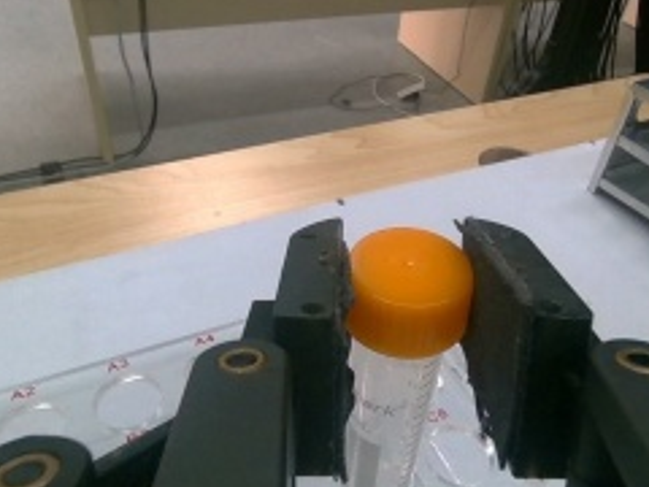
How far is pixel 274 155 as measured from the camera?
409 mm

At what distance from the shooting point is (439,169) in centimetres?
40.9

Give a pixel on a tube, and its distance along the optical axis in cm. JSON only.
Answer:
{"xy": [406, 344], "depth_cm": 9.6}

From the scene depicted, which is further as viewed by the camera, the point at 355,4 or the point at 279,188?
the point at 355,4

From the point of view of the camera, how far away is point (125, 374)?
16.0cm

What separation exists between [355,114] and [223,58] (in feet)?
1.892

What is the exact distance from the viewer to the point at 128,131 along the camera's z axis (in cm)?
166.9

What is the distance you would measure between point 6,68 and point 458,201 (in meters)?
1.986

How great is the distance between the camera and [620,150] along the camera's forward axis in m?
0.341

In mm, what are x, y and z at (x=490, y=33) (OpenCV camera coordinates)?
(484, -607, 1705)

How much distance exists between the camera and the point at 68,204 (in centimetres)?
35.6

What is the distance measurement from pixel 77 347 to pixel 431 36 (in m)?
2.010

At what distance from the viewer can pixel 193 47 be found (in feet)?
7.019

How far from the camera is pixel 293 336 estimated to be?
0.075 metres

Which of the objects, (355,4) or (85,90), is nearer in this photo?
(355,4)

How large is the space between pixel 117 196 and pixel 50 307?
11.2cm

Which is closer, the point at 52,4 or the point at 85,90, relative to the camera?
the point at 85,90

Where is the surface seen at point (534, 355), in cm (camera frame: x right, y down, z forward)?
(2.7, 1.4, 7.4)
